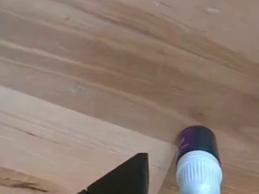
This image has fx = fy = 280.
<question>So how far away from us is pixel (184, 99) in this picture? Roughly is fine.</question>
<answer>Pixel (184, 99) sits about 5 inches away.</answer>
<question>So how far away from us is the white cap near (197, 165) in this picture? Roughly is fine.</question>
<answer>The white cap near (197, 165) sits about 4 inches away.</answer>
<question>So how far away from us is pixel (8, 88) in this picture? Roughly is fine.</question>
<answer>Pixel (8, 88) sits about 6 inches away.</answer>
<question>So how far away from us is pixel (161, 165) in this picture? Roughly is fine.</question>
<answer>Pixel (161, 165) sits about 6 inches away.</answer>
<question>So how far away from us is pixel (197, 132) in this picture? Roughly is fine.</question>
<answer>Pixel (197, 132) sits about 5 inches away.</answer>
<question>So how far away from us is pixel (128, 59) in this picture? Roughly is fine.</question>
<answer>Pixel (128, 59) sits about 5 inches away.</answer>
